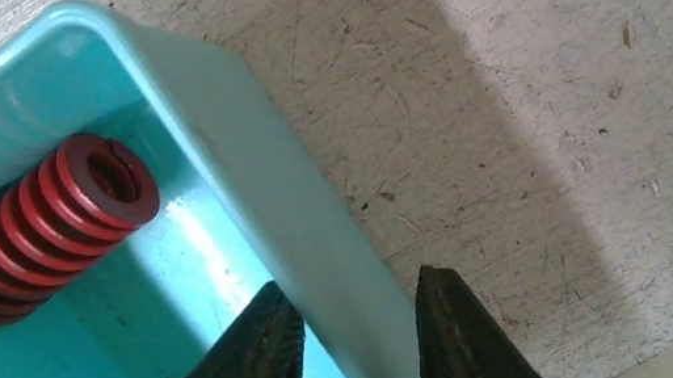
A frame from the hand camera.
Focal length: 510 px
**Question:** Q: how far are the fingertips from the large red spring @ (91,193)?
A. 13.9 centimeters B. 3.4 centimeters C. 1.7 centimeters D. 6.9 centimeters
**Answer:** D. 6.9 centimeters

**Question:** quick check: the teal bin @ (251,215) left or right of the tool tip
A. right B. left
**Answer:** B. left

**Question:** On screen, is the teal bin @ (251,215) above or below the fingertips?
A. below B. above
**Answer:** B. above

